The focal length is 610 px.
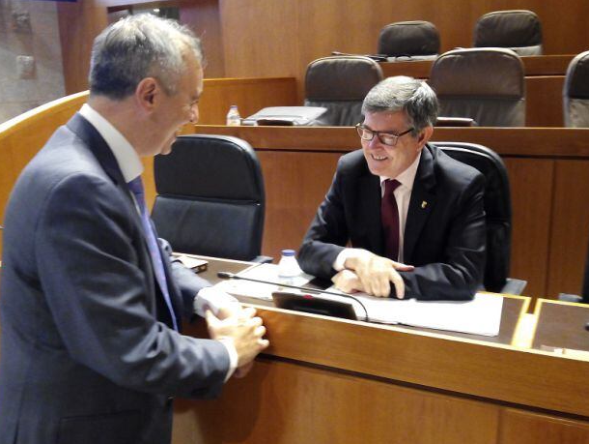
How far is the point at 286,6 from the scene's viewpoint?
19.7ft

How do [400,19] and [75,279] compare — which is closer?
[75,279]

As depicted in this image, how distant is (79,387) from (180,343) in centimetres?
18

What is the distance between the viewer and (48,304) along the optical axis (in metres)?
0.99

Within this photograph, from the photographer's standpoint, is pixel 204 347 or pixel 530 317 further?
pixel 530 317

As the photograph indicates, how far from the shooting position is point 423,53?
484 centimetres

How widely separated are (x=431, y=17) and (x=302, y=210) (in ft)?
10.8

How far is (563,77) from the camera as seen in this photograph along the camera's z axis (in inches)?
157

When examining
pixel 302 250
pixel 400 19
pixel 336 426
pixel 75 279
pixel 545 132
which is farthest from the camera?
pixel 400 19

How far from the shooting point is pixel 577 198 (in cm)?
245

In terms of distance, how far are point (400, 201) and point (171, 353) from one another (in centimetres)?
99

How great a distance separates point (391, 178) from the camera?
179 cm

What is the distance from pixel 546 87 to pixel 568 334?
317cm

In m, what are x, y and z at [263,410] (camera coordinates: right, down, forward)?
(-0.07, 0.39, 1.28)

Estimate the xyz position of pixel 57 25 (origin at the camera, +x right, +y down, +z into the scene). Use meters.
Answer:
(-2.85, -2.35, 7.23)

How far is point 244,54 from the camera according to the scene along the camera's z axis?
6.33 metres

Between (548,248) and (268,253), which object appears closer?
(548,248)

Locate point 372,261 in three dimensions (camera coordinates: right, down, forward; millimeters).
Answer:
(196, 100, 1536)

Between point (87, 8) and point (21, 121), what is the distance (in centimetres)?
483

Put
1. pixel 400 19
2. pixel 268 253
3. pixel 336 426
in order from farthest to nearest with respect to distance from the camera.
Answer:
1. pixel 400 19
2. pixel 268 253
3. pixel 336 426

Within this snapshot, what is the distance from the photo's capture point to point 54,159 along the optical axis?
99 centimetres

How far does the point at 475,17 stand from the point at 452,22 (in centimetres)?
20

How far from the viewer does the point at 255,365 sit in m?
1.26
